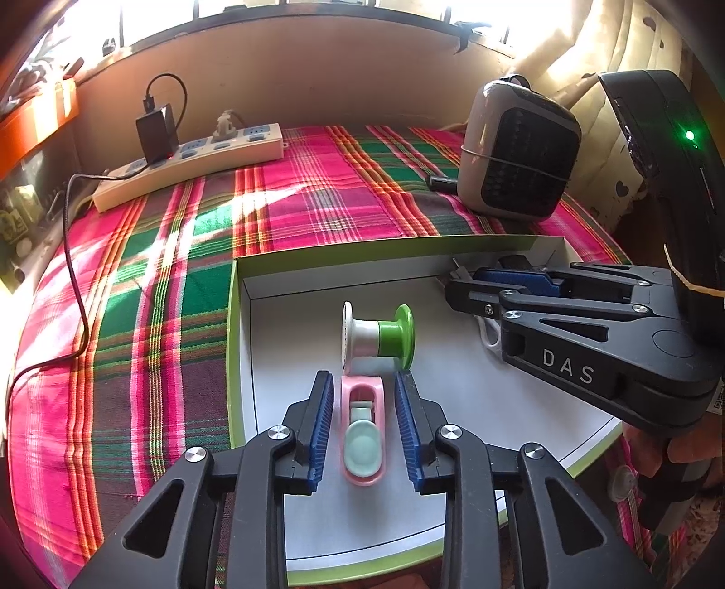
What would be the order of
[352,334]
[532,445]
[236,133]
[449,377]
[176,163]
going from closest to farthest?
[532,445]
[352,334]
[449,377]
[176,163]
[236,133]

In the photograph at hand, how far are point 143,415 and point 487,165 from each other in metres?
0.297

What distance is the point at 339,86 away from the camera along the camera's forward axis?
34.8 cm

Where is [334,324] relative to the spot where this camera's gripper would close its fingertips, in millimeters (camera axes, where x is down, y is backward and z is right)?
(-25, -23, -15)

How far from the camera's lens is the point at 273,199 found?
224 mm

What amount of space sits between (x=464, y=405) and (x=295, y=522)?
10.1 cm

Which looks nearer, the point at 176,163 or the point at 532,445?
the point at 532,445

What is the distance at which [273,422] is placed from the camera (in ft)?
0.389

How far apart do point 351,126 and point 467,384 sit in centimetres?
40.5

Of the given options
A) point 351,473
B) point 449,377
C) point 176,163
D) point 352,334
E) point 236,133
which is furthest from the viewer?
point 236,133

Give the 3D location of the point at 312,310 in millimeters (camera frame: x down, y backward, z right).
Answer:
(1, -158, -28)

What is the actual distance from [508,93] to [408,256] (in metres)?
0.164

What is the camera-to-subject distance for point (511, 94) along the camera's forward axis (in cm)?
14.7

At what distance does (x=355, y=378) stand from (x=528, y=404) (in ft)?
0.341

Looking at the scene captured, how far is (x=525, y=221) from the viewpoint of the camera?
0.796 feet

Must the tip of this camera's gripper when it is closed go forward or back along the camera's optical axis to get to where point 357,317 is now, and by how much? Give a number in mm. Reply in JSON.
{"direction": "forward", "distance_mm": 27}

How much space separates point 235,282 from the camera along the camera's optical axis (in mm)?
126

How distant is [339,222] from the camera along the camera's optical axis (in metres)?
0.211

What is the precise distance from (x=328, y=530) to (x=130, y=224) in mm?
305

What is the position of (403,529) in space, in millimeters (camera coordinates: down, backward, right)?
(99, -95, 18)

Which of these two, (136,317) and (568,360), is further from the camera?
(136,317)

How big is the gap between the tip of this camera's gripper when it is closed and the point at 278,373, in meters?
0.042

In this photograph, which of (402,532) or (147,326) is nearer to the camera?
(402,532)

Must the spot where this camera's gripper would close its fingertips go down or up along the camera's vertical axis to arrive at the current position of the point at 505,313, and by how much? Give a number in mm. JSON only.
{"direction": "up", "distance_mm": 33}

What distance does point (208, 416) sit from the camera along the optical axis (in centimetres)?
11.7

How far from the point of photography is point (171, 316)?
0.146m

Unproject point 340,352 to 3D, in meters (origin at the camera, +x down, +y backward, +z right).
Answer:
(0.023, -0.145, -0.011)
